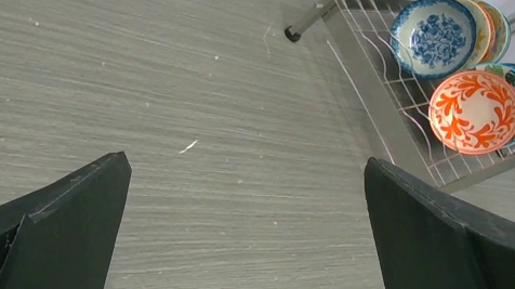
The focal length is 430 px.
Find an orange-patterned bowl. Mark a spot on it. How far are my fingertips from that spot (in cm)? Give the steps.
Where the fingertips would meet: at (246, 164), depth ≈ 14.9 cm
Orange-patterned bowl: at (474, 114), depth ≈ 58.8 cm
Ahead = object depth − fingertip depth = 58.8 − 14.9 = 43.9 cm
Right of the fingertips ≈ 31.2 cm
Down from the fingertips ≈ -1.9 cm
Straight-line distance = √(ahead² + right² + down²) = √(43.9² + 31.2² + (-1.9)²) = 53.9 cm
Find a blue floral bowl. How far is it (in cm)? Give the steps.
Position in the image: (433, 31)
Opposite edges: (391, 37), (476, 37)
Size in pixels = 476 − 391 = 85 px
Real size ≈ 11.6 cm
Distance from the camera = focal length × real size / size in pixels = 430 × 11.6 / 85 = 58.7 cm
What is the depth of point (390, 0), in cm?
62.9
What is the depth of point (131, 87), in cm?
40.1
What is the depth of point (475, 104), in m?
0.585
